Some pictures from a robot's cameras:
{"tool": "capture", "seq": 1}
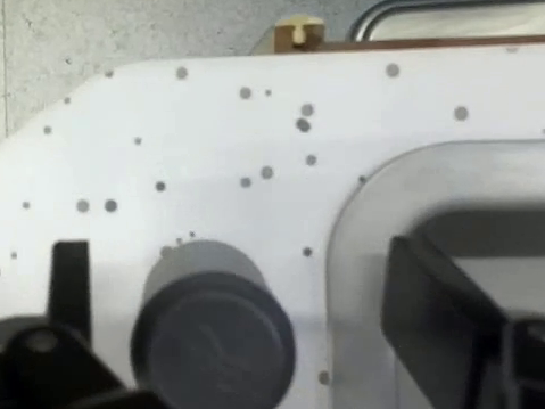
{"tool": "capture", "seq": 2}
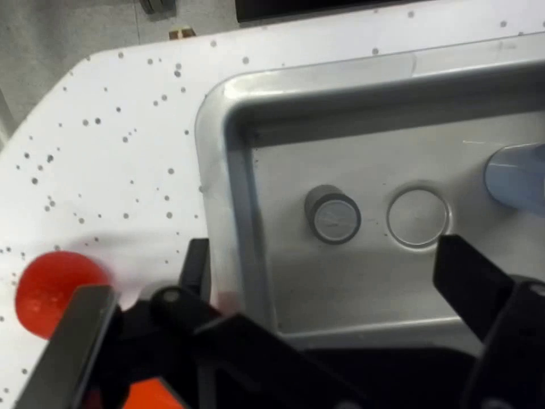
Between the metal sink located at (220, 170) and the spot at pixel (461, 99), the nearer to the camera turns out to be the metal sink located at (220, 170).
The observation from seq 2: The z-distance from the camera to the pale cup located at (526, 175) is 9 inches.
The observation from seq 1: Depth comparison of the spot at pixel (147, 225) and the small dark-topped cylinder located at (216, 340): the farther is the spot at pixel (147, 225).
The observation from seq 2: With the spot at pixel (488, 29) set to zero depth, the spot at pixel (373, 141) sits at 3 inches.
